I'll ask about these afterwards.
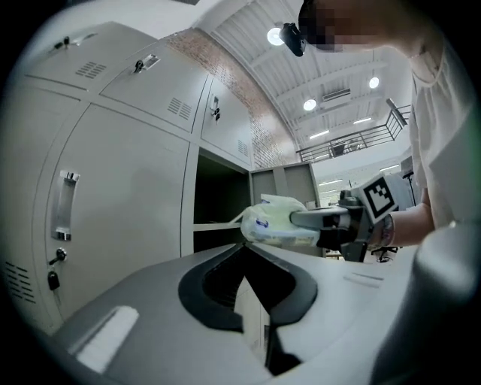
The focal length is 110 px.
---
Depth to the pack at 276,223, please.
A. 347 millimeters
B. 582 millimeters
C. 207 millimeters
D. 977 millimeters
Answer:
C
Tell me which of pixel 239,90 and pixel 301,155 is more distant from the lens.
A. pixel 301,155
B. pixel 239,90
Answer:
A
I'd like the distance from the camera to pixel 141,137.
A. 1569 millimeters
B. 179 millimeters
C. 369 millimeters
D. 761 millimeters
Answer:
B
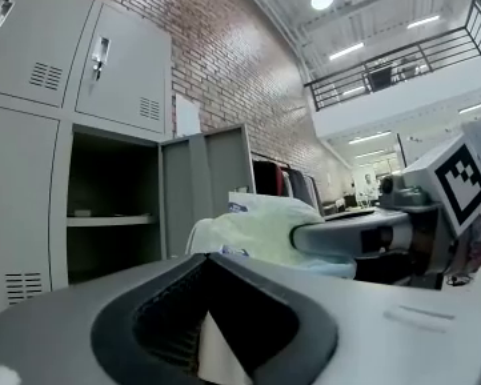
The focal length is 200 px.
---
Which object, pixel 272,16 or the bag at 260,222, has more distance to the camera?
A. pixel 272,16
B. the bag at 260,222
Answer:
A
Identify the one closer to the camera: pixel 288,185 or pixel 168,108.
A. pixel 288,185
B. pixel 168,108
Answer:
B
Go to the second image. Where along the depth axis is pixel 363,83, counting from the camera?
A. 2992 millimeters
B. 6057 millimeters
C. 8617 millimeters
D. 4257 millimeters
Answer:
D
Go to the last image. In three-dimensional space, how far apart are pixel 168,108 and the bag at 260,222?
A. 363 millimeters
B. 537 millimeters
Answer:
B
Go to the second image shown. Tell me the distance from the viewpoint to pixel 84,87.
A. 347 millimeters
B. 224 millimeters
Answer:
A
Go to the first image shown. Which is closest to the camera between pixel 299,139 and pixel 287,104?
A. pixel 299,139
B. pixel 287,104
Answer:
B
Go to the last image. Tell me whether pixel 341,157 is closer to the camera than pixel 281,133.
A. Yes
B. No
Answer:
B
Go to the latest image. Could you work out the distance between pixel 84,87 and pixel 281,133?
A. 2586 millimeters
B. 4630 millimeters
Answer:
A
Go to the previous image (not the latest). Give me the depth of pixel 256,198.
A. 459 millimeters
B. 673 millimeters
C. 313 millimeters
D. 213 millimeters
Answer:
A
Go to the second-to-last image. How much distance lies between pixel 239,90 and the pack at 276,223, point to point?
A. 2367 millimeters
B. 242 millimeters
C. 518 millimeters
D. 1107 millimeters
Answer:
A
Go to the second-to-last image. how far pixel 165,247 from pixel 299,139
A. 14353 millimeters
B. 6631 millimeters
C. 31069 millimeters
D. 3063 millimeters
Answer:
B
